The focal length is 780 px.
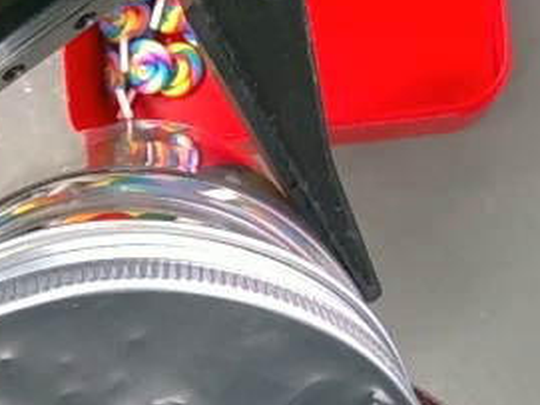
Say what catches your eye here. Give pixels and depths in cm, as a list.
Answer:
- metal lid (122, 398): 9.1 cm

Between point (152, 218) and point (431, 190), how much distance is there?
285 millimetres

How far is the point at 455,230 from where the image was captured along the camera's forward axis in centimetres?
37.2

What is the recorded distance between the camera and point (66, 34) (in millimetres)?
174

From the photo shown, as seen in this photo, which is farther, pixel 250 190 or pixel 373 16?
pixel 373 16

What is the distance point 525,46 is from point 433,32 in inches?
1.58

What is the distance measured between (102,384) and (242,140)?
27.3cm

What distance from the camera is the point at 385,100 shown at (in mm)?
376

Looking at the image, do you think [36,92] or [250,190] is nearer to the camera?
[250,190]

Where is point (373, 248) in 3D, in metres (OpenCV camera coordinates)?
(0.048, 0.022, 0.377)

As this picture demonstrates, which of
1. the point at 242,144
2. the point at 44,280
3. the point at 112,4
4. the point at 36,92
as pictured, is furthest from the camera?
the point at 36,92

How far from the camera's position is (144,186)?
0.393ft

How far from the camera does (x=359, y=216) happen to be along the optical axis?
0.379m

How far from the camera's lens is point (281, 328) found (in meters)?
0.091

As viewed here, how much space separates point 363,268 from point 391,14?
0.784 feet

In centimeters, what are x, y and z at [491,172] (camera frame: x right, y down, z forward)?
(9.8, -1.2, 37.1)

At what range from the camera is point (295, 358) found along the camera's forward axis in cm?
9.3

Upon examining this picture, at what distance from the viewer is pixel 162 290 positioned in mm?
86
